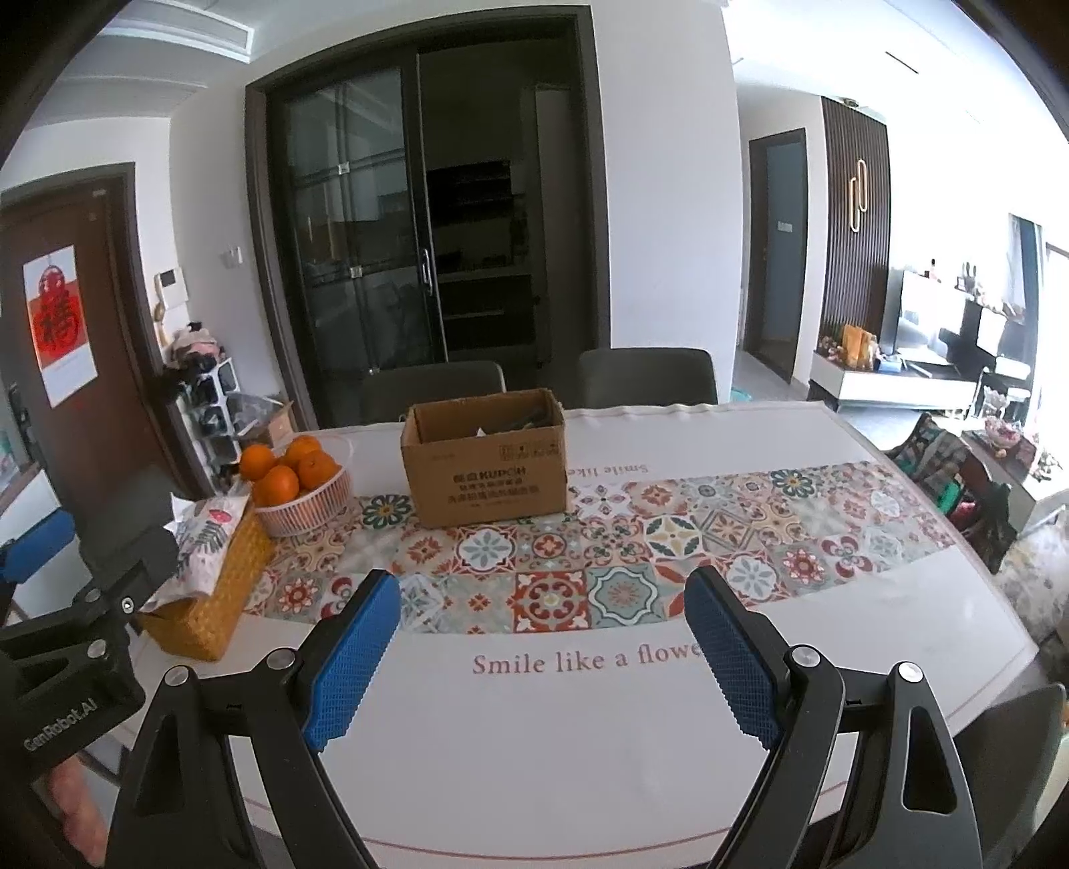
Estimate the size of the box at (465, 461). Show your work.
Real size ≈ 22.6 cm
Edge pixels: (406, 469), (565, 448)
Apparent size = sqrt((565 - 406)^2 + (469 - 448)^2) = 160 px
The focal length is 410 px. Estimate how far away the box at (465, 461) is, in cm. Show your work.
Distance from the camera = focal length * real size / apparent size = 410 * 22.6 / 160 = 57.9 cm
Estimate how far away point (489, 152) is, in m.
2.715
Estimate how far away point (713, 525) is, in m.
0.591
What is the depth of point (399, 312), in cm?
170.6
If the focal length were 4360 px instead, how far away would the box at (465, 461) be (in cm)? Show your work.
Distance from the camera = focal length * real size / apparent size = 4360 * 22.6 / 160 = 615.9 cm
